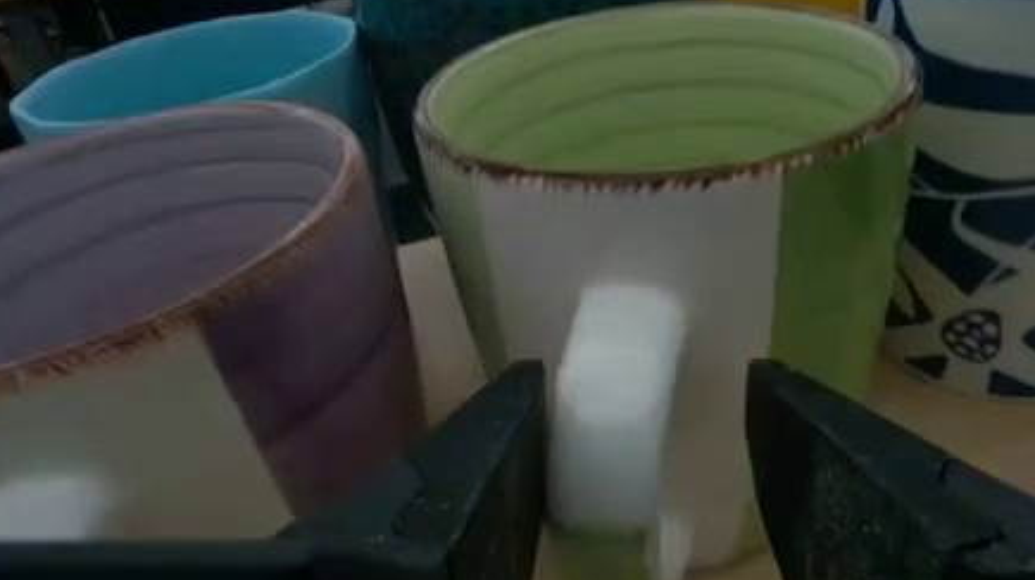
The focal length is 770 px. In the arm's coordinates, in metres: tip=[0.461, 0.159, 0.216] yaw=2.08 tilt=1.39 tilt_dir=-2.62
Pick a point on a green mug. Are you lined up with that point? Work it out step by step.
Green mug: at (679, 238)
Going straight down, the gripper lands at: (656, 400)
Gap right in the picture ≈ 0.004 m
Gap up in the picture ≈ 0.017 m
Picture right, in the arm's axes = (cos(yaw), sin(yaw)) = (cos(2.08), sin(2.08)) = (-0.487, 0.873)
Picture up, in the arm's axes = (-sin(yaw), cos(yaw)) = (-0.873, -0.487)
Move = gap right · picture right + gap up · picture up = 0.004 · (-0.487, 0.873) + 0.017 · (-0.873, -0.487) = (-0.017, -0.005) m
Target = tip + move = (0.461, 0.159) + (-0.017, -0.005) = (0.444, 0.154) m
Length of the move = √((-0.017)² + (-0.005)²) = 0.018 m
Lined up (within 0.02 m)? 0.018 < 0.02, so yes
